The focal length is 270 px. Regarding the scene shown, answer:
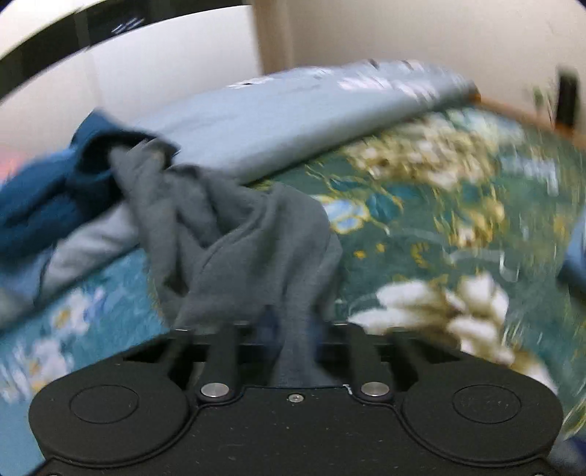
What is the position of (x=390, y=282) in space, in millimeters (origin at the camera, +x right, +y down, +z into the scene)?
(73, 30, 204)

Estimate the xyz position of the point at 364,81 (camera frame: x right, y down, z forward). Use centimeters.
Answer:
(15.5, -37.8, 54.2)

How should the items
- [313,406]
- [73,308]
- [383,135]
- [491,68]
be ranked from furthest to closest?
[491,68] → [383,135] → [73,308] → [313,406]

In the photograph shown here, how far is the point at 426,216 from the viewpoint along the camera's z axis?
0.253m

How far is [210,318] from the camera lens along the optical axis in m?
0.155

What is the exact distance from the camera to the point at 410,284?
0.199 m

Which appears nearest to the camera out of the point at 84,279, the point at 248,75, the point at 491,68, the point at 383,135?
the point at 84,279

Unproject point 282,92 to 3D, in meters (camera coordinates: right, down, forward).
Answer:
(-0.034, -0.338, 0.543)

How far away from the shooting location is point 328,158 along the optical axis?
376 mm

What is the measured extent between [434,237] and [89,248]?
375 millimetres

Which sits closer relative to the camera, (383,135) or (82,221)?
(82,221)

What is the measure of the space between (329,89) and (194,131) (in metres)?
0.292

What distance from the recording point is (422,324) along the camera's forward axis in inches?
6.74

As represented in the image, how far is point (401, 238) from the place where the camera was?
0.237 metres

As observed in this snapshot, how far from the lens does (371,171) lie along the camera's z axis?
1.084 ft

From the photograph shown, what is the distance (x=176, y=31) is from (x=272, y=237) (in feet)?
5.417

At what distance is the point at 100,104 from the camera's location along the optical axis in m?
1.088

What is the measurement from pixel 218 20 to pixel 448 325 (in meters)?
1.820

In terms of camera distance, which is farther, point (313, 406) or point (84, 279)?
point (84, 279)

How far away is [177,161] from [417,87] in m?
0.492

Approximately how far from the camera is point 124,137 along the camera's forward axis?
0.922 ft

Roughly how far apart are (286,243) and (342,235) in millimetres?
78
